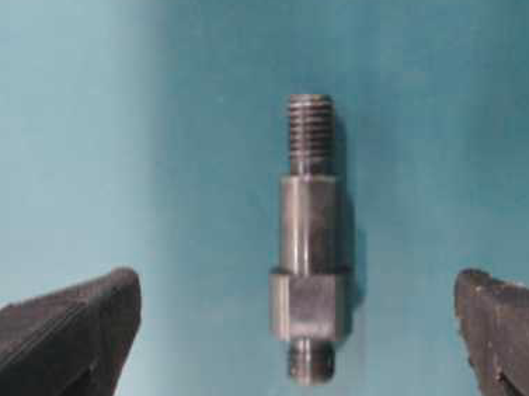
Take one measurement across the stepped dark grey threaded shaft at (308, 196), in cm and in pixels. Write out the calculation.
Real size ≈ 6.8 cm
Endpoints: (308, 94), (308, 384)
Size in the image = 384 - 94 = 290 px
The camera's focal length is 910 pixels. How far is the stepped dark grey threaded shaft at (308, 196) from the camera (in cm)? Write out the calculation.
Depth = focal length * real size / size in the image = 910 * 6.8 / 290 = 21.3 cm
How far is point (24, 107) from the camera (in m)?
0.212
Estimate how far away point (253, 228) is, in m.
0.220
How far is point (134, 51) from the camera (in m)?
0.210
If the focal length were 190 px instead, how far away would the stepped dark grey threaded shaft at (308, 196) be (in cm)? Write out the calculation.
Depth = focal length * real size / size in the image = 190 * 6.8 / 290 = 4.5 cm
